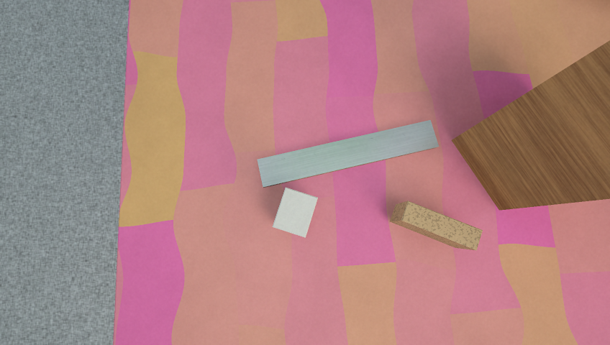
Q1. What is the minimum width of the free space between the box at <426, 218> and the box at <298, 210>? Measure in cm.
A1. 7.6 centimeters.

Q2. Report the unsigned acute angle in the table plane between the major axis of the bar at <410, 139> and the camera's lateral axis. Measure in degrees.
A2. 13°.

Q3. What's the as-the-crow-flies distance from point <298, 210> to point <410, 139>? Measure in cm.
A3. 15.3 centimeters.

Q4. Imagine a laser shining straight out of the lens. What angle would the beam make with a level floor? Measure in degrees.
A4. 80°.

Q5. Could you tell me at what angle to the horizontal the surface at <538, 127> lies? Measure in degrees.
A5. 90°.

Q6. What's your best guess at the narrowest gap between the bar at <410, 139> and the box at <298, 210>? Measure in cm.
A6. 1.5 centimeters.

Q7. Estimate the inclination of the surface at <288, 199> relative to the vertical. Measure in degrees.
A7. 90°.

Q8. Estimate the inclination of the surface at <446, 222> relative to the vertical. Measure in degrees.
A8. 90°.

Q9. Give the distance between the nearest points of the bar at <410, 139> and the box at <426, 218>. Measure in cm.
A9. 4.7 centimeters.

